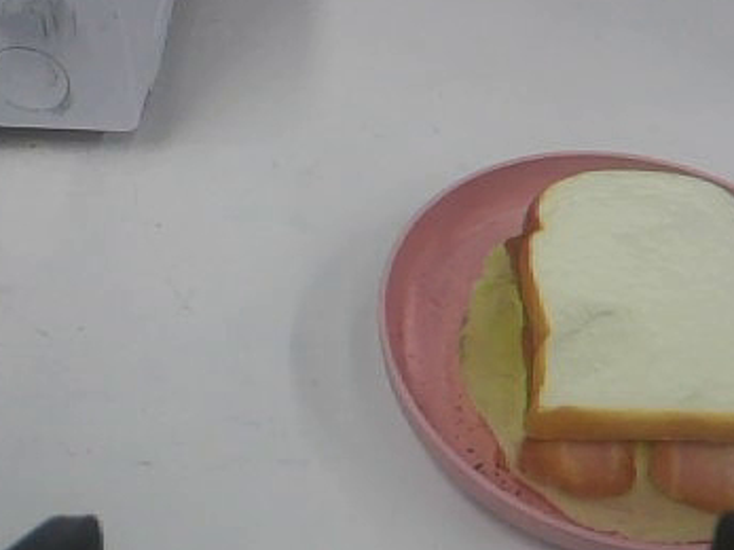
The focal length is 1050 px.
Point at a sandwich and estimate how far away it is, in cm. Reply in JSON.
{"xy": [646, 388], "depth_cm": 38.3}
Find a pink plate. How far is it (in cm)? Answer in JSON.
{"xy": [476, 214], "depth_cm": 48.5}
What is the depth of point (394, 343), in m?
0.428
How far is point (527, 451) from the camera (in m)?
0.394
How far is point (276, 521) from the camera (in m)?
0.400
